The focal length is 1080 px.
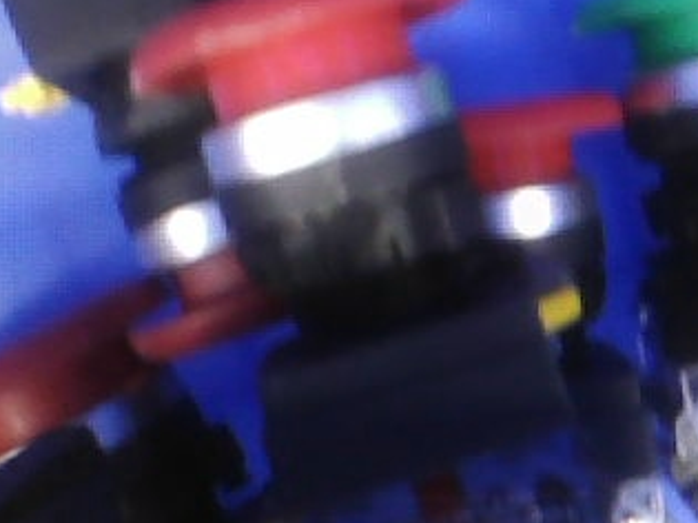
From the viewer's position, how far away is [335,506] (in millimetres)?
116

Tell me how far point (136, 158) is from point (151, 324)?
0.02m

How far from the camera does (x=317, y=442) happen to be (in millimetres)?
117

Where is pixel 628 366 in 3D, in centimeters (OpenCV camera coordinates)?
(3.8, 1.5, 14.7)

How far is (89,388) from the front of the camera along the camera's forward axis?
142 mm

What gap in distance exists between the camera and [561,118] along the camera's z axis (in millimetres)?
137

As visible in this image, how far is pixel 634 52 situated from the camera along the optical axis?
14.7cm

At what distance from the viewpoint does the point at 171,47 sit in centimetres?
11.4

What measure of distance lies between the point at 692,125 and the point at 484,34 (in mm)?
40

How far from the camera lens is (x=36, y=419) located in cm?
13.9

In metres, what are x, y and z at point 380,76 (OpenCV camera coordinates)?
(0.003, -0.020, 0.116)

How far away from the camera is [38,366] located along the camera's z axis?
0.14 meters

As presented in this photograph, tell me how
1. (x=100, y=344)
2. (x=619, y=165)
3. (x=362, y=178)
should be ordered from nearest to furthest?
1. (x=362, y=178)
2. (x=100, y=344)
3. (x=619, y=165)

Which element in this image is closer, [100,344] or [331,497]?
[331,497]

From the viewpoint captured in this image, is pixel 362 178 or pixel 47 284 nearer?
pixel 362 178

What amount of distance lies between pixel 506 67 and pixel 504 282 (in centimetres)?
5.5

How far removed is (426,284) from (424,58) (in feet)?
0.20

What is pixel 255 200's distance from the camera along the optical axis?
0.12 metres

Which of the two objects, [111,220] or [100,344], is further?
[111,220]

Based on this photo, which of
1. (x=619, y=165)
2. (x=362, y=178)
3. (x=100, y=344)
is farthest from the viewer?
(x=619, y=165)

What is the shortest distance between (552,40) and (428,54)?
20mm

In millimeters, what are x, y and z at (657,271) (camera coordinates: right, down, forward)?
(44, 1, 152)

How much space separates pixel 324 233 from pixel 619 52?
75mm
